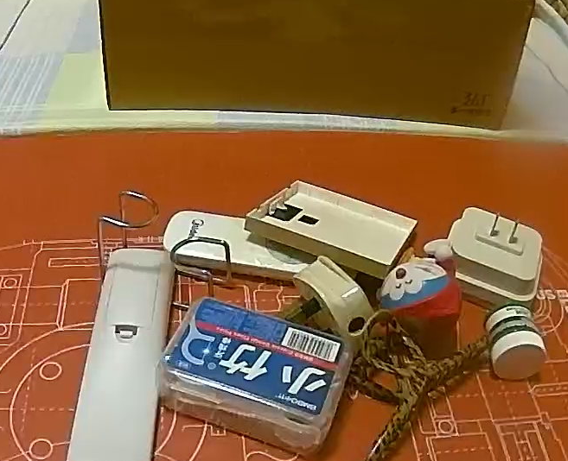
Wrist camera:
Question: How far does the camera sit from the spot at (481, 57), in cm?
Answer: 49 centimetres.

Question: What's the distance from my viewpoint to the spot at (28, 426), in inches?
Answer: 11 inches.

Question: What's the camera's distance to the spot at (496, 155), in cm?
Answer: 52 centimetres.

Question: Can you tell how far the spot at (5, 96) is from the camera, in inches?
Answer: 20 inches.

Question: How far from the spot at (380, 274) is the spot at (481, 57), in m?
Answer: 0.24 metres.

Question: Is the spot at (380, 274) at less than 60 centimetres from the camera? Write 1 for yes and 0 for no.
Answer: 1

